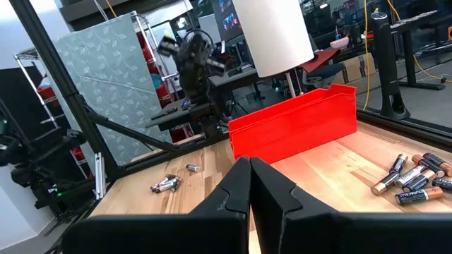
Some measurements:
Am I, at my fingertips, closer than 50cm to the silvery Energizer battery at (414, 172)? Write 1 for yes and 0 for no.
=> 1
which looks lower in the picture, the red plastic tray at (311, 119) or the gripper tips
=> the gripper tips
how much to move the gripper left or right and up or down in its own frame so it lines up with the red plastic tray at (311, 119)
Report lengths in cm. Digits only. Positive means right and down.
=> (16.0, 9.8)
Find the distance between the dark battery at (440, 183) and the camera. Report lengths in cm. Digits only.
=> 29.2
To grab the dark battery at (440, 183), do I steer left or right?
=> right
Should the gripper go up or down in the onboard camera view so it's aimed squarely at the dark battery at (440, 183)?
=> down
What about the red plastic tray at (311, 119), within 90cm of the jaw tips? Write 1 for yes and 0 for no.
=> 1
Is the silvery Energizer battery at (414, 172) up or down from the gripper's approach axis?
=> down
